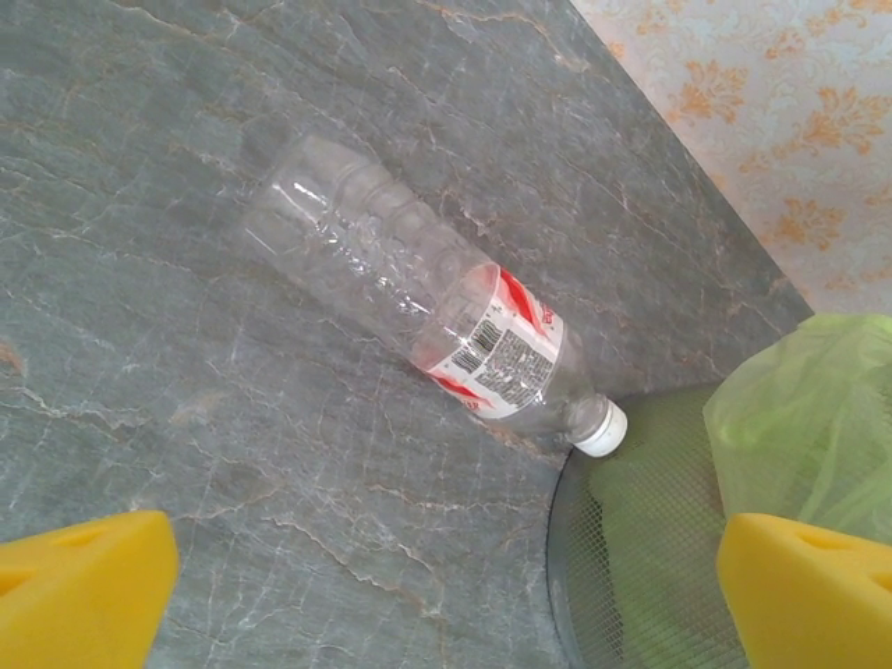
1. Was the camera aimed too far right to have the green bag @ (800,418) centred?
no
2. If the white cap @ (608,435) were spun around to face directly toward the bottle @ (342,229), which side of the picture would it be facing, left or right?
left
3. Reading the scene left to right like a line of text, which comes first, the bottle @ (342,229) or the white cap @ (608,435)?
the bottle
